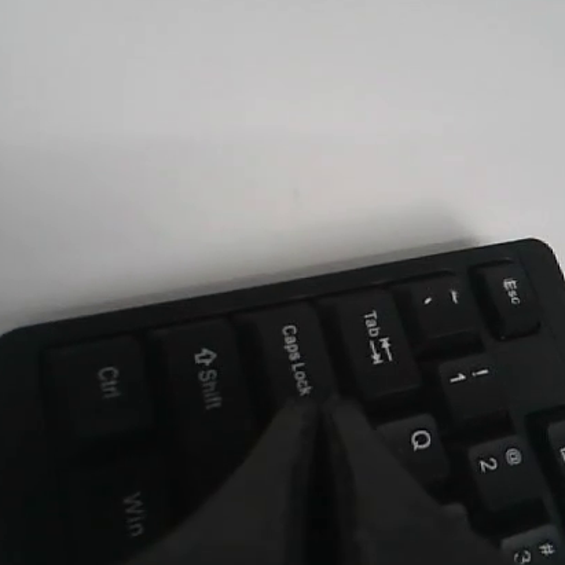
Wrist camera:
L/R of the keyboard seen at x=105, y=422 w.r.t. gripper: Left.
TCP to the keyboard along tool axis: 1.2 centimeters.
